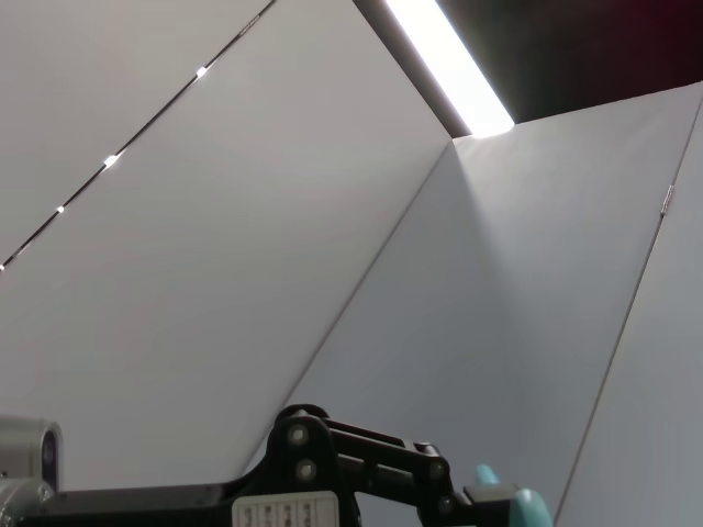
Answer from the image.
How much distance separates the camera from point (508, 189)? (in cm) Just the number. 99.2
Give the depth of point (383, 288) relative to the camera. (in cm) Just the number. 101.5
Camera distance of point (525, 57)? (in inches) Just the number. 123.1
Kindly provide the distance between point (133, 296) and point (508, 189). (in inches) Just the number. 21.6
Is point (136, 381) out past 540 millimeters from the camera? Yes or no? yes
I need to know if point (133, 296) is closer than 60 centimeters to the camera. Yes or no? no
